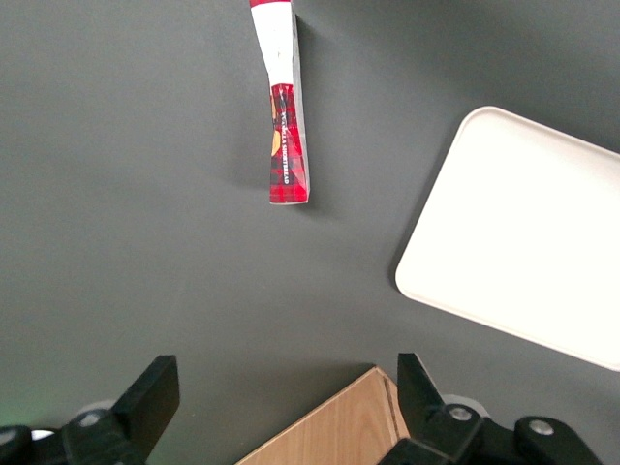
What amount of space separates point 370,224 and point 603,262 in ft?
1.026

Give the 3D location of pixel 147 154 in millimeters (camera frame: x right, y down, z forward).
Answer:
(-217, -109, 492)

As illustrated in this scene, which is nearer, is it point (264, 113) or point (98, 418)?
point (98, 418)

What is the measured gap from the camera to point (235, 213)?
0.507m

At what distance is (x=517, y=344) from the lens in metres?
0.534

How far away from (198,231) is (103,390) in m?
0.312

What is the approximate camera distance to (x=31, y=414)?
0.605m

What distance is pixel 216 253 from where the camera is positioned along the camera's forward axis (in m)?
0.522

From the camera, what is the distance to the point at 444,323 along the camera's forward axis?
1.746 feet

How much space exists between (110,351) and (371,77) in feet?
1.772

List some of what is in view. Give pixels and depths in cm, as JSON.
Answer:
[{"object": "box", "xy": [281, 108], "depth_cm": 36.8}, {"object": "tray", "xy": [523, 232], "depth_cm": 49.1}]

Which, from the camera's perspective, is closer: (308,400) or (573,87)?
(573,87)

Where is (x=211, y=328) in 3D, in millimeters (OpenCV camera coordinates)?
(-148, 134, 551)

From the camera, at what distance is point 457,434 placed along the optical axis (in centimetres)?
9.5

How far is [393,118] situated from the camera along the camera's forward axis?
46.8cm

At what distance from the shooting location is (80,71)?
0.469 meters

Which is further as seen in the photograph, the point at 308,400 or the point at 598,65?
the point at 308,400

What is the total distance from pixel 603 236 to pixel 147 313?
0.635 metres
